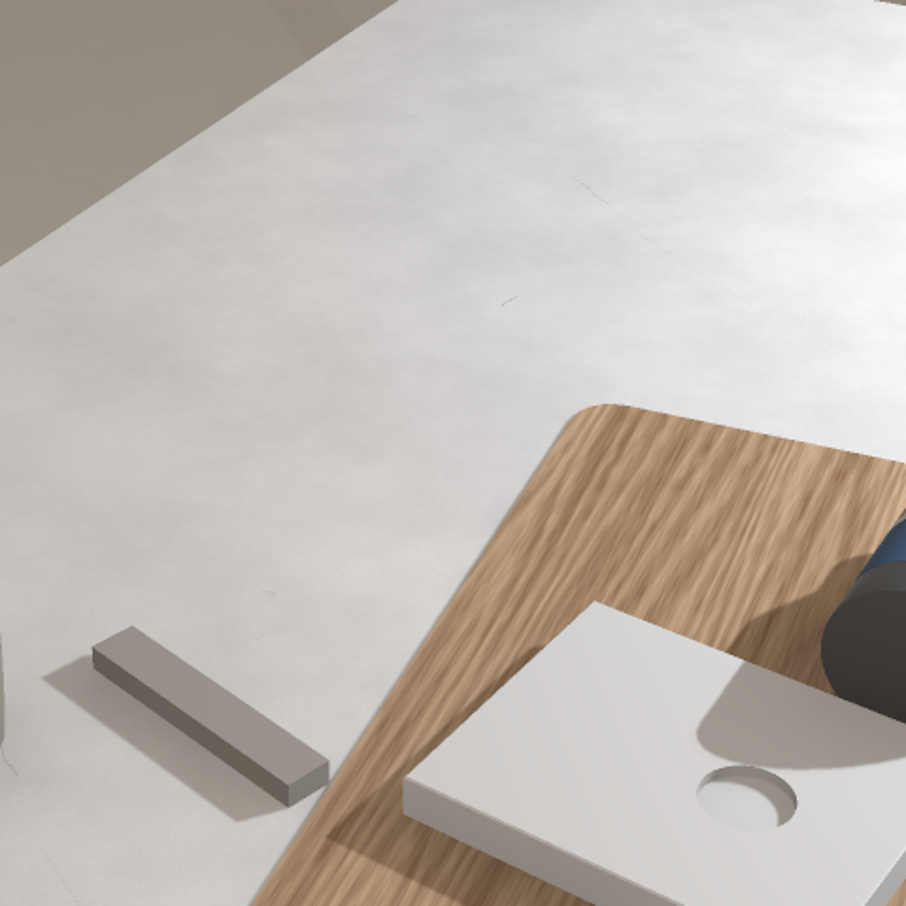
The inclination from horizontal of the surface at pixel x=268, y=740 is 0 deg.
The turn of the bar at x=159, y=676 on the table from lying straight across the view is 44 deg.
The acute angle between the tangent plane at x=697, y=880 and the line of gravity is 90 deg.
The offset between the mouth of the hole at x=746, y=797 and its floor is 0.003 m.
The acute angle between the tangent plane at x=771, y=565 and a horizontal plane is 0 deg.
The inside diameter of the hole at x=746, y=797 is 0.024 m.
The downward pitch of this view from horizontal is 32 deg.
